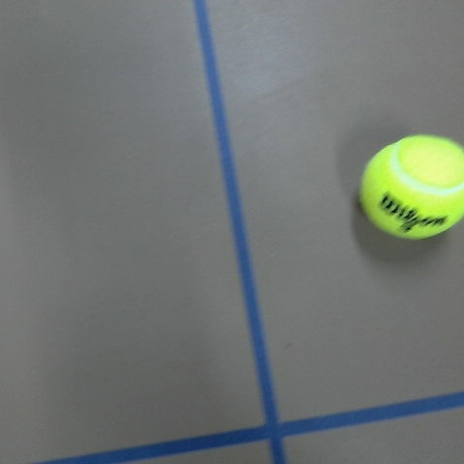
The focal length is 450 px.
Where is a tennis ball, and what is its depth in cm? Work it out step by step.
Position in the image: (420, 181)
Endpoints: (406, 237), (431, 136)
Size in pixels = √((431 - 406)² + (237 - 136)²) = 104 px
Real size ≈ 7.0 cm
Depth = focal length · real size / size in pixels = 450 · 7.0 / 104 = 30.3 cm
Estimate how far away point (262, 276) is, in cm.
34.6
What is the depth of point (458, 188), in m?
0.283
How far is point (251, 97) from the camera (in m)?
0.366
